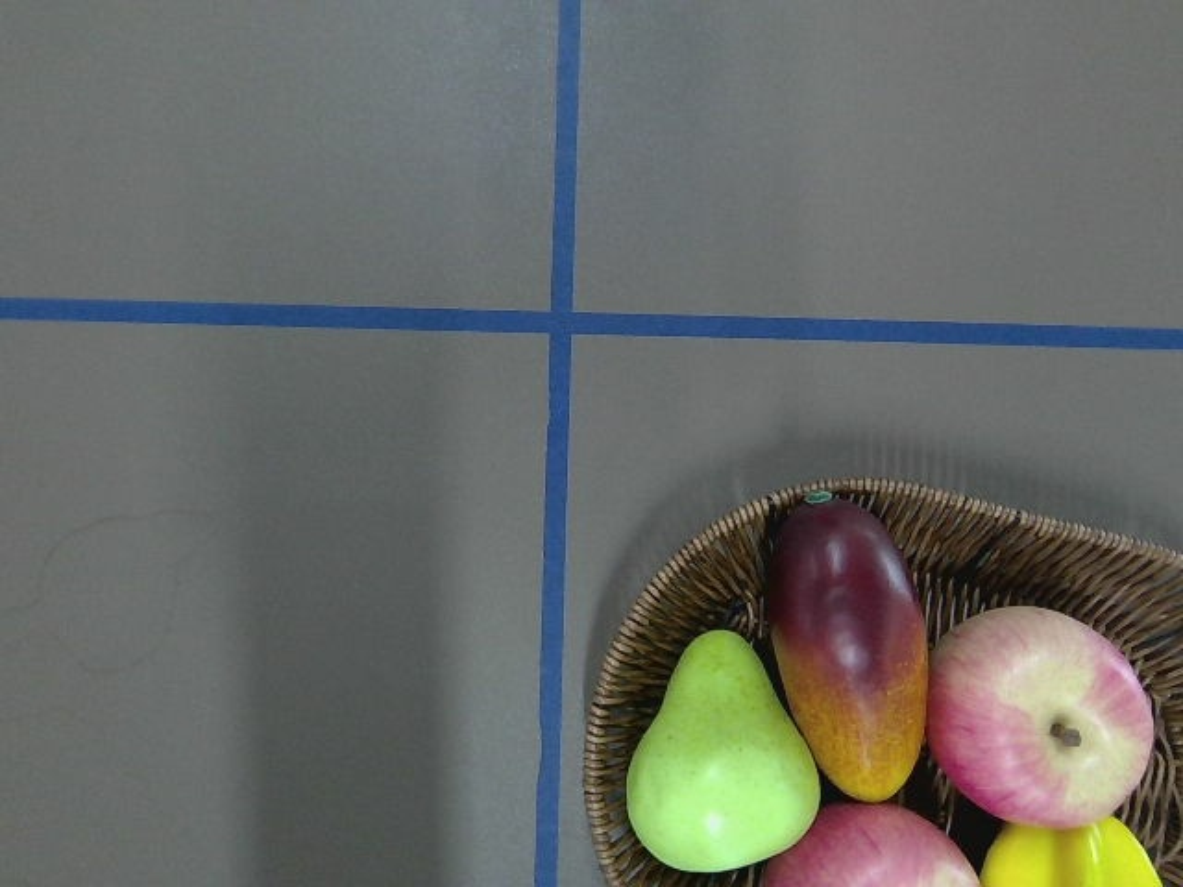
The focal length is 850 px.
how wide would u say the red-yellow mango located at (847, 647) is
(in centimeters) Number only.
5.7

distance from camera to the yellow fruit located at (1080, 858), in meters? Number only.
0.316

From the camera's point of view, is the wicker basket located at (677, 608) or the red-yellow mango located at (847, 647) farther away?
wicker basket

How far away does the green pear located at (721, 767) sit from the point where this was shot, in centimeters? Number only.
31.9

